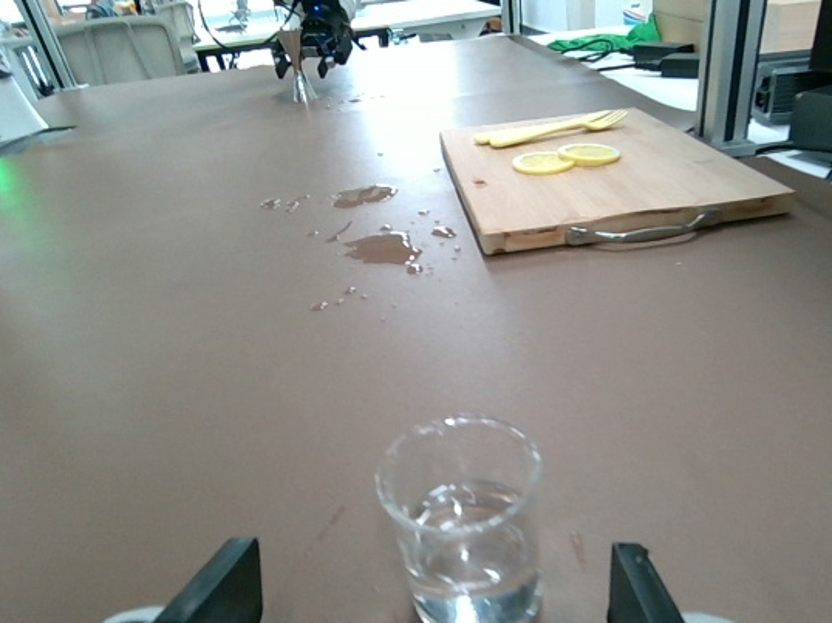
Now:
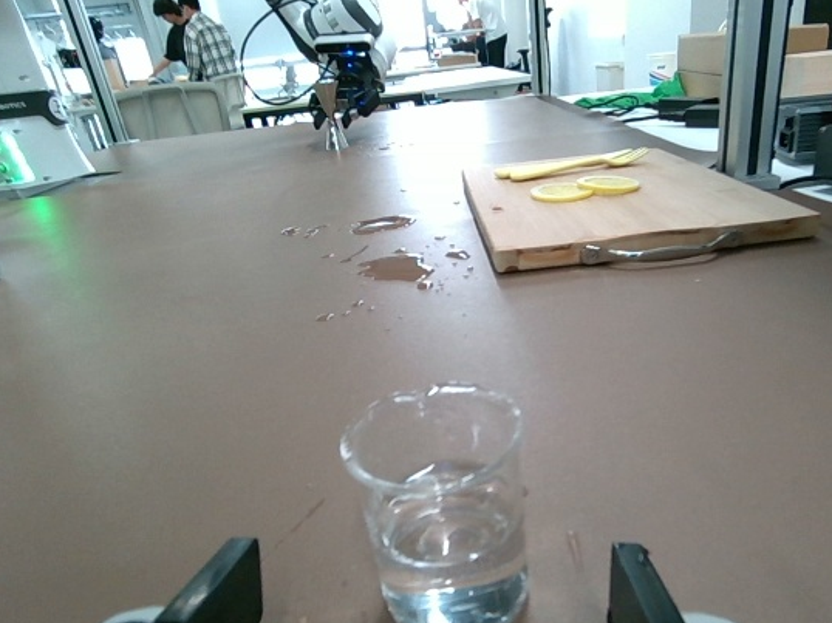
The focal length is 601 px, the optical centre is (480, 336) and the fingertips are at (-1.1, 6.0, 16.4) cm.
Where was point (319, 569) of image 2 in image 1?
[349, 576]
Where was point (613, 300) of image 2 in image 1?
[599, 286]
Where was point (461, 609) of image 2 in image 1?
[485, 614]
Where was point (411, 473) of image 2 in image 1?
[431, 490]
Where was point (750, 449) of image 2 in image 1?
[734, 445]
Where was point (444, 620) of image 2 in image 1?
out of view
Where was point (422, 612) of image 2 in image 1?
[451, 617]
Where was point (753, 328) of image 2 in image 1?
[733, 317]
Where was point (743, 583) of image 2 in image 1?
[732, 580]
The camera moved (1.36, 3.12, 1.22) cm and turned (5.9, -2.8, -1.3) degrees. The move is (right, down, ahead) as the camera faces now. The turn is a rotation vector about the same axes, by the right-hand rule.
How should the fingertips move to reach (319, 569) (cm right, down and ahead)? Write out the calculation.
Match in image 1: (349, 576)
Lens distortion: small
With the camera's turn undone = (349, 576) rotated by (-5.9, 2.8, 1.3) degrees = (368, 645)
Parallax in y = 645 − 569 = 76 px
Pixels from centre = 645 − 336 = 309 px
Depth = (focal length × move down − pixels from centre × move ahead) / parallax = (601 × 3.12 − 309 × 1.22) / 76 = (1875.12 − 376.98) / 76 = 1498.14 / 76 = 19.7 cm
Right of the camera = (x − centre x) × depth / focal length = (319 − 480) × 19.7 / 601 = -5.3 cm
Down from the camera = (y − centre y) × depth / focal length = (569 − 336) × 19.7 / 601 = 7.6 cm
Offset = (right, down, depth) − fingertips = (-5.3, 7.6, 19.7) − (-1.1, 6.0, 16.4) = (-4.2, 1.6, 3.3) cm
If I closed now, would that point be between the fingertips? no
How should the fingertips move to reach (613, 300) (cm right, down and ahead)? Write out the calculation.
Match in image 1: (599, 286)
Lens distortion: small
With the camera's turn undone = (599, 286) rotated by (-5.9, 2.8, 1.3) degrees = (630, 351)
Parallax in y = 351 − 300 = 51 px
Pixels from centre = 351 − 336 = 15 px
Depth = (focal length × move down − pixels from centre × move ahead) / parallax = (601 × 3.12 − 15 × 1.22) / 51 = (1875.12 − 18.3) / 51 = 1856.82 / 51 = 36.4 cm
Right of the camera = (x − centre x) × depth / focal length = (613 − 480) × 36.4 / 601 = 8.1 cm
Down from the camera = (y − centre y) × depth / focal length = (300 − 336) × 36.4 / 601 = -2.2 cm
Offset = (right, down, depth) − fingertips = (8.1, -2.2, 36.4) − (-1.1, 6.0, 16.4) = (9.2, -8.2, 20.0) cm
If I closed now, would that point be between the fingertips? no
